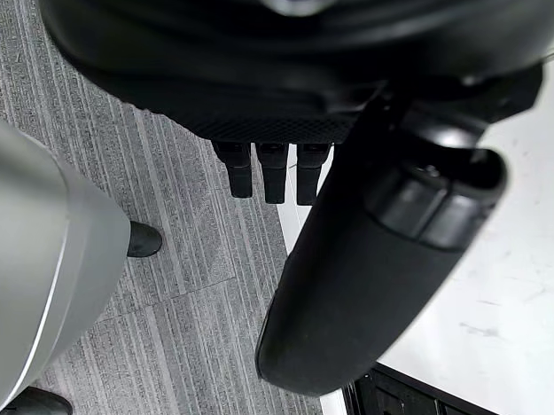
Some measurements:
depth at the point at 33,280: 12.7 cm.
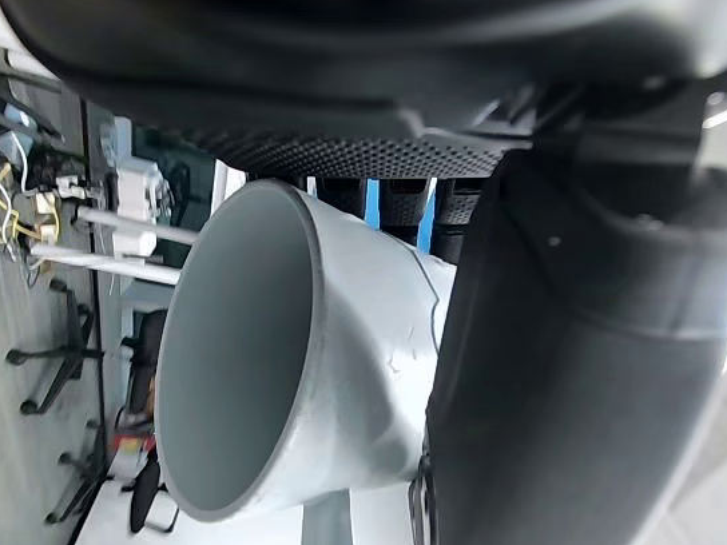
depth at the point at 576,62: 4.3 cm.
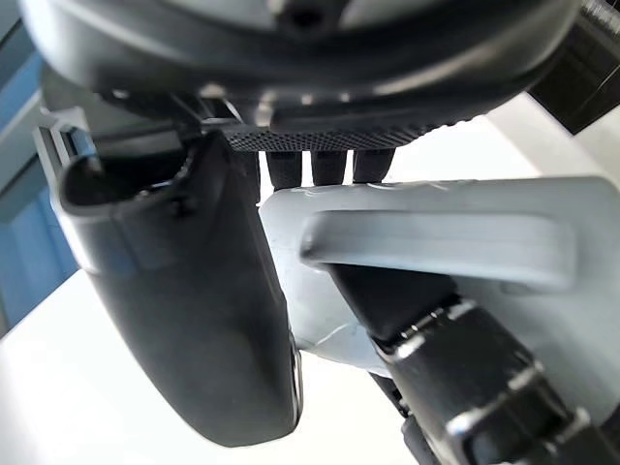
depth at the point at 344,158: 13.0 cm.
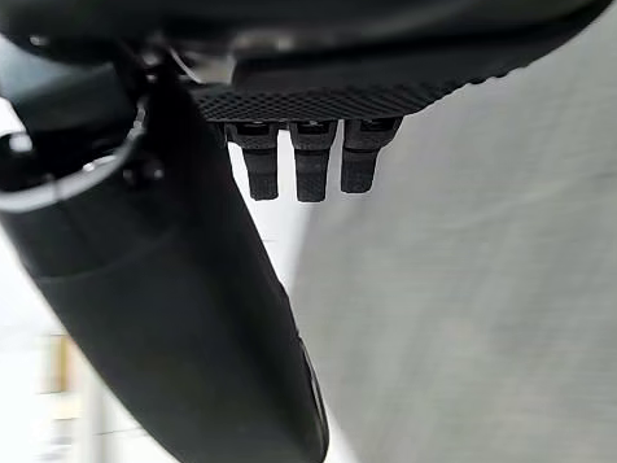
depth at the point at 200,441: 6.5 cm.
